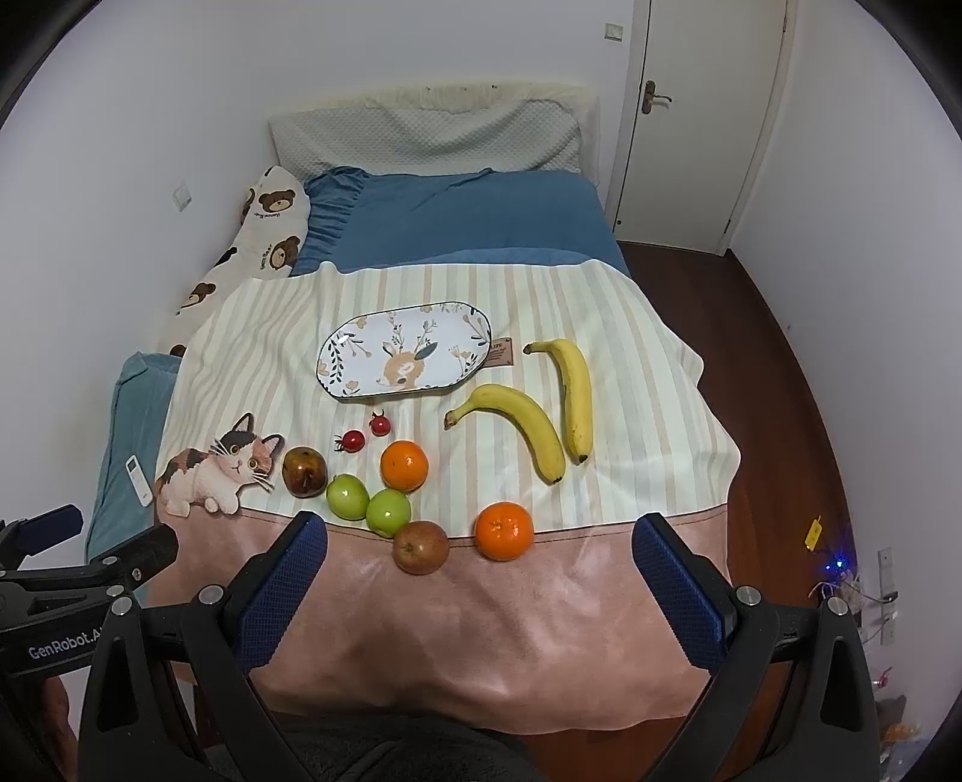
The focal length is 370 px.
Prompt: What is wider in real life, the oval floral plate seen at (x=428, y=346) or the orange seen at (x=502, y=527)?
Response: oval floral plate

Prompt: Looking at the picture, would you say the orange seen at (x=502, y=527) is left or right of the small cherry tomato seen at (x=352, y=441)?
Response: right

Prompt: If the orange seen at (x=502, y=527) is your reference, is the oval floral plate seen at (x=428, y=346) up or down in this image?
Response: up

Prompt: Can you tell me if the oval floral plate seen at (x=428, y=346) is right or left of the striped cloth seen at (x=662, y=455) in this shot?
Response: left

